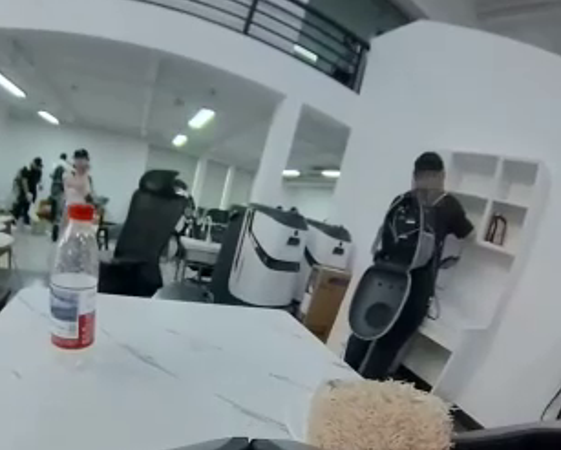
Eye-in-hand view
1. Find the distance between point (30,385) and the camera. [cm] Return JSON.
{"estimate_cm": 21.7}
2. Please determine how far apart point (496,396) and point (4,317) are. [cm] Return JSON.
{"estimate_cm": 245.7}
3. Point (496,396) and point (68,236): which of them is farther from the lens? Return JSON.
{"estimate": "point (496,396)"}
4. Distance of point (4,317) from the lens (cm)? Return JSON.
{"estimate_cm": 32.2}
